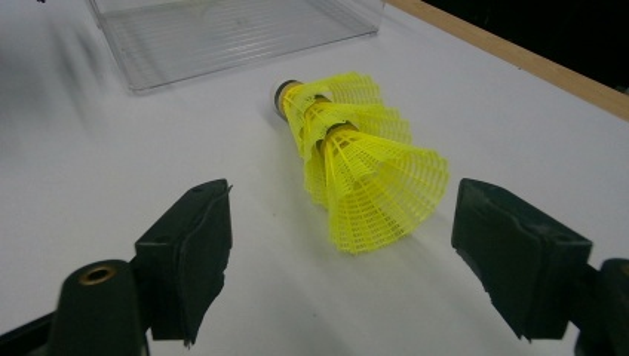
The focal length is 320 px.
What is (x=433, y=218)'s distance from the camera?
0.625 ft

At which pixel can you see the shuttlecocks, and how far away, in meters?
(355, 162), 0.156 meters

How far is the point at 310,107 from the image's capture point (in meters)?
0.190

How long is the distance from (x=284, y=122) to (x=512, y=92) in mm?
209

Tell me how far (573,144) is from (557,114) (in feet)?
0.123

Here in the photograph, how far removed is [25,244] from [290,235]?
0.134 metres

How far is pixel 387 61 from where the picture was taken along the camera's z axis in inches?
12.13

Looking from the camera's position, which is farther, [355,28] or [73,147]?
[355,28]

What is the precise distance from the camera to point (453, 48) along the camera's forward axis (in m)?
0.336

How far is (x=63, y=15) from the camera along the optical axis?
323 mm

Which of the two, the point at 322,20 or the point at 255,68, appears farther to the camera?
the point at 322,20

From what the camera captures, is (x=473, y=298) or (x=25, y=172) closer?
(x=473, y=298)

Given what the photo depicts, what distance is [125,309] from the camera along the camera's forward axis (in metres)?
0.052

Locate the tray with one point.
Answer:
[223,33]

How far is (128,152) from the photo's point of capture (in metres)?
0.210

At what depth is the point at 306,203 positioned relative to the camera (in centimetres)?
19.1

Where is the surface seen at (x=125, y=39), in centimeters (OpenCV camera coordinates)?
(-17.6, -13.0, 30.0)

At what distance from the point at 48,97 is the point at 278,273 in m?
0.226

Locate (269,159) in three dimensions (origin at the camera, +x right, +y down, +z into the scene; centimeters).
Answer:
(-2.9, -1.2, 21.3)
